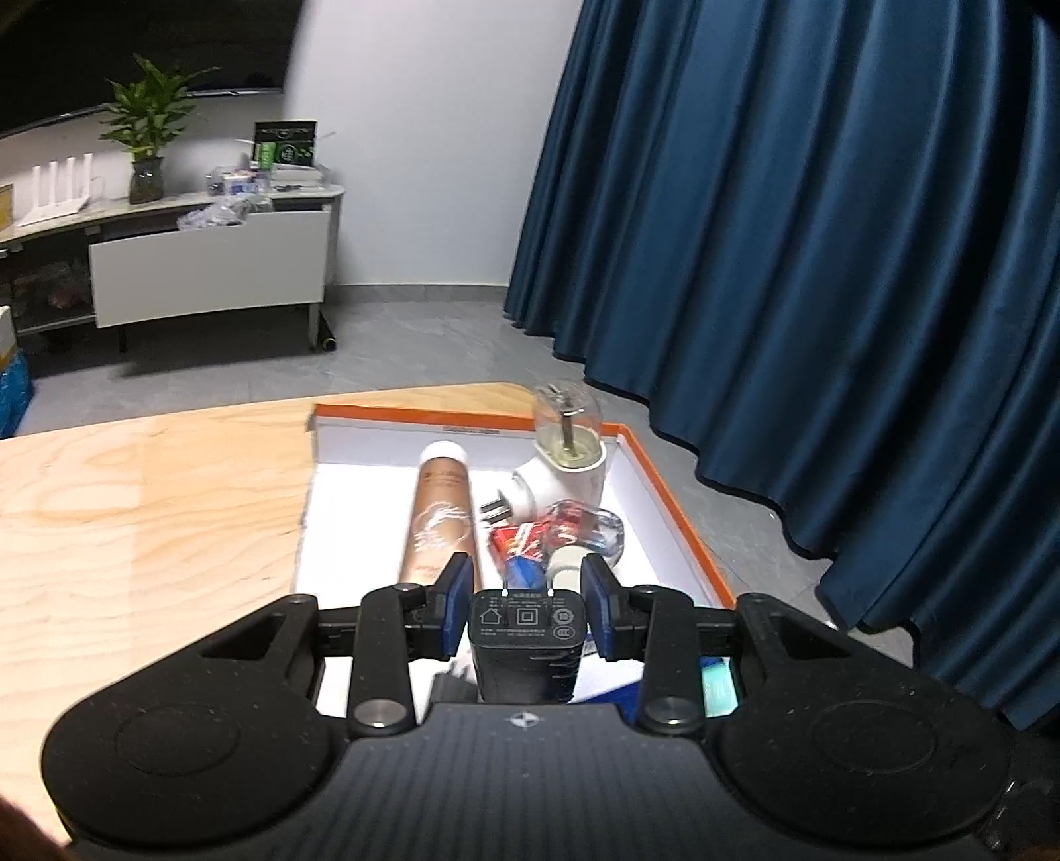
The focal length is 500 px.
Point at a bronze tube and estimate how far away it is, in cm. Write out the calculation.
Location: (440, 517)
Endpoints: (412, 509), (474, 521)
Size in pixels = √((474 − 412)² + (521 − 509)²) = 63 px
Physical size ≈ 3.9 cm
Depth = focal length × physical size / size in pixels = 500 × 3.9 / 63 = 31.0 cm
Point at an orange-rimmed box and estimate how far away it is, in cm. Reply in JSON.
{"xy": [642, 497], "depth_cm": 34.9}
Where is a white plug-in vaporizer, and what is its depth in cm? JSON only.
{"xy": [564, 463], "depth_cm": 30.6}
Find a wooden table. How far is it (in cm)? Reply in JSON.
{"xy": [146, 503], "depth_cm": 26.2}
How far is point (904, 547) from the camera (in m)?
0.705
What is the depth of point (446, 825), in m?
0.041
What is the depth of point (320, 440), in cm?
33.0
